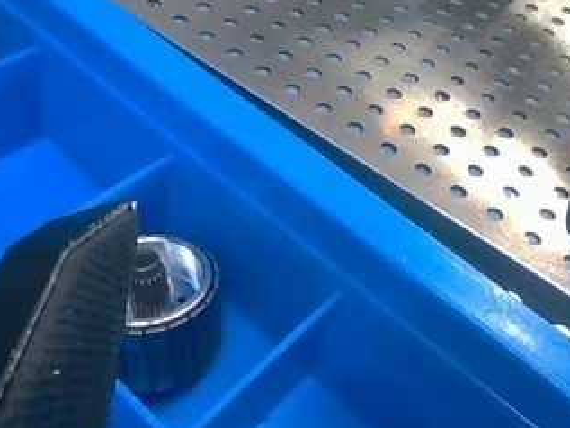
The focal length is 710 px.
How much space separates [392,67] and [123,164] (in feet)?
0.473

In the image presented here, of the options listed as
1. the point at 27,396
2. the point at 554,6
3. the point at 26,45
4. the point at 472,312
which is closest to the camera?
the point at 27,396

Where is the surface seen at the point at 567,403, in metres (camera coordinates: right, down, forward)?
(0.052, 0.035, 0.131)

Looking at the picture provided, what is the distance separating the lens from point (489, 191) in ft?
0.841

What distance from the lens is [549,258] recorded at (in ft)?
0.790

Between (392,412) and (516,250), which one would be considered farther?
(516,250)

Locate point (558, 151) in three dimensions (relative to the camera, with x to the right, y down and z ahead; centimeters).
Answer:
(10.9, -2.5, 28.1)

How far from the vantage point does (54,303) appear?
7.3cm

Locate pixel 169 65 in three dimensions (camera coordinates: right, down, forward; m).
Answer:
(-0.028, -0.037, 0.171)

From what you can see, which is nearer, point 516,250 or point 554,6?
point 516,250

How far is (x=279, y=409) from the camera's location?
0.176 meters

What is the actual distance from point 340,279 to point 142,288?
1.78 inches

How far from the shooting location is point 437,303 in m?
0.142

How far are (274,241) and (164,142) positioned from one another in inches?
1.48

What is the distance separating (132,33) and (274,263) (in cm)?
6.9

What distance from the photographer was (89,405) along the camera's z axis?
8.2 centimetres

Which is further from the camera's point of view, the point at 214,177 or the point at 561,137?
the point at 561,137

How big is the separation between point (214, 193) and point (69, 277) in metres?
0.095

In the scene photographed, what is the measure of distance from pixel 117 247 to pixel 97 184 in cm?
11.9

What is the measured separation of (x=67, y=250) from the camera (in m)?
0.079

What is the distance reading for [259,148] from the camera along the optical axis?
0.158m

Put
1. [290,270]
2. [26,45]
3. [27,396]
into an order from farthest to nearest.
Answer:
[26,45], [290,270], [27,396]

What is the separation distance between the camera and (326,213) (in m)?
0.151
